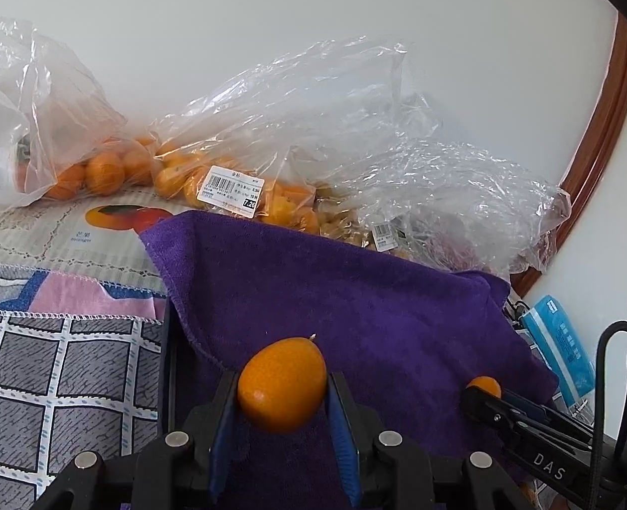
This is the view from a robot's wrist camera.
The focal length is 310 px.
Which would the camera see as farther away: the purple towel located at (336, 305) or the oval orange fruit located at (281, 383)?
purple towel
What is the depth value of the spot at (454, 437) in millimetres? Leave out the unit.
170
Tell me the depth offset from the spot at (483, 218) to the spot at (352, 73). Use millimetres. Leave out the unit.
-49
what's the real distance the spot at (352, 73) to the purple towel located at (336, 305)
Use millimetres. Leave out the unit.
215
